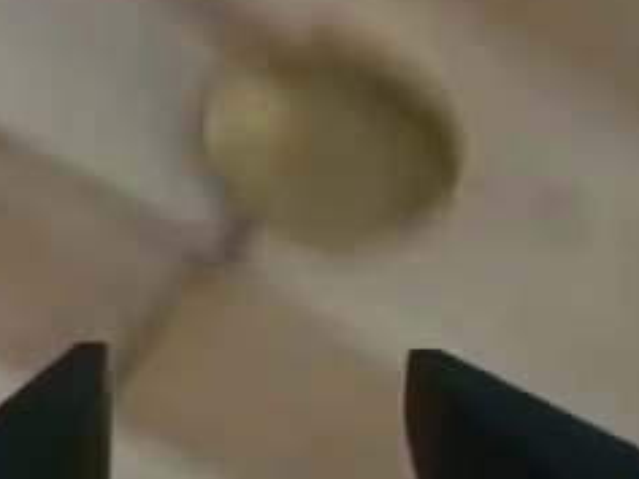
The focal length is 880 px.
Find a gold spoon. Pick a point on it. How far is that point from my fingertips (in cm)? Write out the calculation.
Where the fingertips would meet: at (284, 380), depth ≈ 10.9 cm
Gold spoon: at (312, 155), depth ≈ 14.4 cm
Ahead = object depth - fingertip depth = 14.4 - 10.9 = 3.5 cm
Right of the fingertips ≈ 0.8 cm
Down from the fingertips ≈ -3.1 cm
Distance = √(ahead² + right² + down²) = √(3.5² + 0.8² + (-3.1)²) = 4.7 cm
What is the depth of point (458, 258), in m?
0.147
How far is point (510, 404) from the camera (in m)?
0.087
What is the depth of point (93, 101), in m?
0.145
